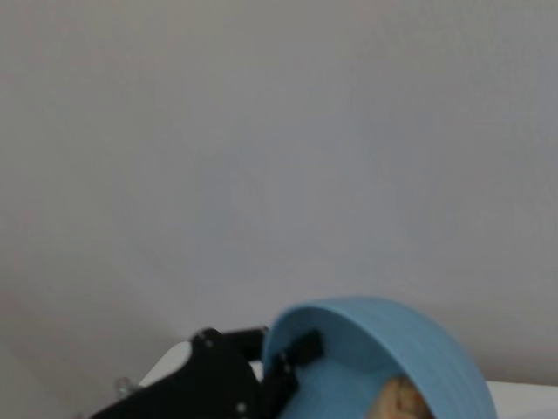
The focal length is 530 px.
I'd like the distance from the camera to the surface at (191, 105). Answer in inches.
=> 19.9 inches
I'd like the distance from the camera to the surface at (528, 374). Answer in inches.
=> 21.2 inches
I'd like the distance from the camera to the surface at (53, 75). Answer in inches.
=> 21.8 inches
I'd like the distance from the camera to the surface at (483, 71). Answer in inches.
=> 14.1 inches
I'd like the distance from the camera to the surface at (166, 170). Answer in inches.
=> 23.1 inches
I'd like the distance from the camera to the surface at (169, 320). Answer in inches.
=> 32.7 inches
